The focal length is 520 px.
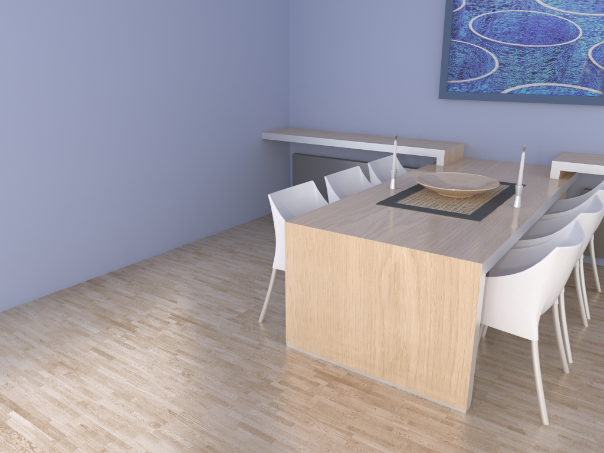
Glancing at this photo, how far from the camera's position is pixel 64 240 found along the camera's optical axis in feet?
11.6

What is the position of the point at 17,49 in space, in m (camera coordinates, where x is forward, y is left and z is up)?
(3.09, 1.68, 1.05)

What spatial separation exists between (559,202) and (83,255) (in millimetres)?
3306

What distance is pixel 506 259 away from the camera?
104 inches

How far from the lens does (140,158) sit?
394 centimetres

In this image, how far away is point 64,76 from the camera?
3.35 meters

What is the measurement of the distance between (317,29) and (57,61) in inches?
97.6

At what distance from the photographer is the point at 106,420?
90.1 inches

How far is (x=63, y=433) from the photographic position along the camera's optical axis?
7.26ft

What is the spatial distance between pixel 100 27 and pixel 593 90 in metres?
3.42

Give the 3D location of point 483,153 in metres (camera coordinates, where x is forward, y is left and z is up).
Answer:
(4.31, -1.49, 0.60)

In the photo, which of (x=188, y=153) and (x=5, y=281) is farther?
(x=188, y=153)

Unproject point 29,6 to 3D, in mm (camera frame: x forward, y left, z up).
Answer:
(3099, 1613, 1305)

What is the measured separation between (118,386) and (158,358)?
0.28 m

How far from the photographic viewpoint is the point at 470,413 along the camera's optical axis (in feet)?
7.66

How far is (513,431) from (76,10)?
3424 mm

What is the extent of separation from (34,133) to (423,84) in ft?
9.92

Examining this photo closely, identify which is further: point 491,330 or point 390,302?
point 491,330

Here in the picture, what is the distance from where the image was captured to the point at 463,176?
133 inches

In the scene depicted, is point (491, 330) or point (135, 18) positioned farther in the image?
point (135, 18)

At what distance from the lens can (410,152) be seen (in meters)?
4.19

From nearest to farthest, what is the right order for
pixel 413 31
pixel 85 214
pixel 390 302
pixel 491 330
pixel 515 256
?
1. pixel 390 302
2. pixel 515 256
3. pixel 491 330
4. pixel 85 214
5. pixel 413 31

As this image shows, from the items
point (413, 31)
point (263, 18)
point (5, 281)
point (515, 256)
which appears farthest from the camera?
point (263, 18)
